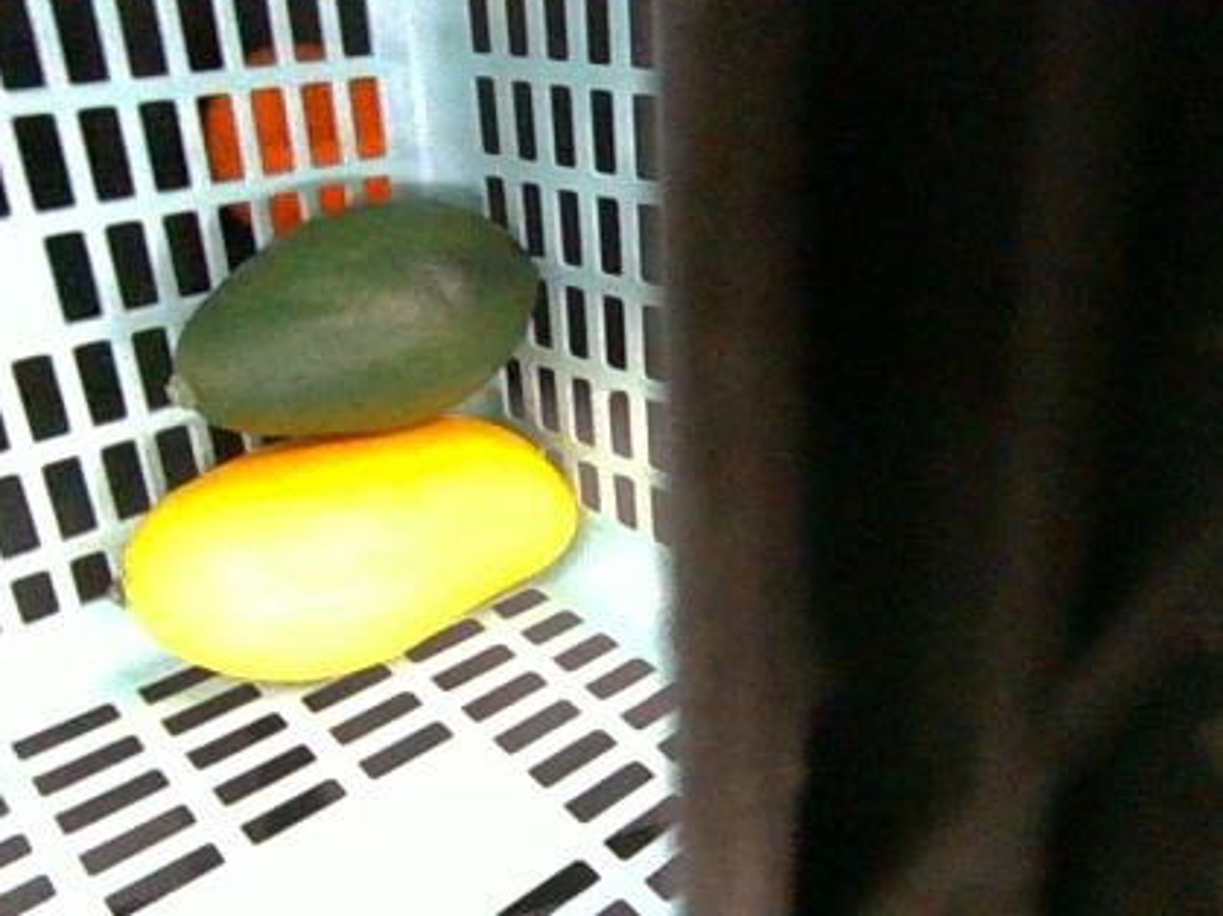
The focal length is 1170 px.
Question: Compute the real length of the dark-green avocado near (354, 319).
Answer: 8.8 cm.

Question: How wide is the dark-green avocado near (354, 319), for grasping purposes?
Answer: 5.3 cm.

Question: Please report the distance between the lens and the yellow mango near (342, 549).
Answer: 27.8 cm.

